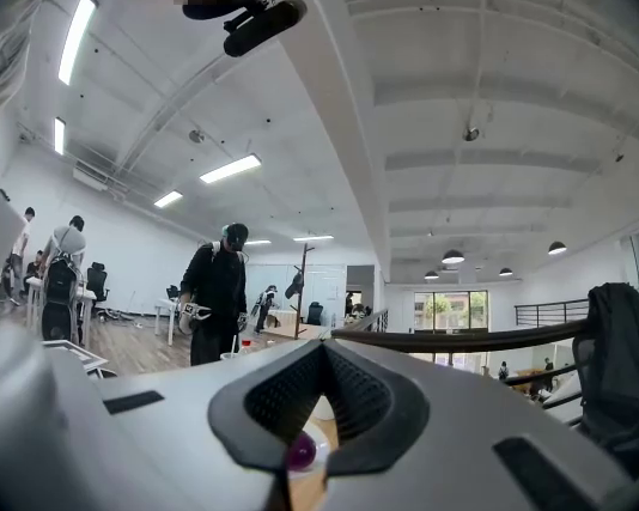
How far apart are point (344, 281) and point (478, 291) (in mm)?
4802

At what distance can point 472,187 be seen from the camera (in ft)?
9.700

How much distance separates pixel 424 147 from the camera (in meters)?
2.416

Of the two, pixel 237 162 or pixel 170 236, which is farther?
pixel 170 236

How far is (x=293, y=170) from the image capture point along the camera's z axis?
337.1 cm

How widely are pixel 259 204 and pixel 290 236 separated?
1840 mm

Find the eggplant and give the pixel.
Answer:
(299, 452)

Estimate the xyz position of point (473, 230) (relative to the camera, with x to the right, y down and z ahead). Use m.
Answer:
(4.332, -0.693, 4.179)

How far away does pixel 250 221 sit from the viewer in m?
5.749

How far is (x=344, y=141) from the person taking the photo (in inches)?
39.20

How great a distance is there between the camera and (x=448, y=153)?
7.879ft

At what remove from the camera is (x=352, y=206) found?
4443 millimetres

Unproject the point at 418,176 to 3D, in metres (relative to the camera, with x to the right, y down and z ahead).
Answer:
(1.873, -1.496, 3.024)

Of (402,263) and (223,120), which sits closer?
(223,120)

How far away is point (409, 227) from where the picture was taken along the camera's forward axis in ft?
15.620

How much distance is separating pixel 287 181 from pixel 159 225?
4.162 m

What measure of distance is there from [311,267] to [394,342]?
515.1cm
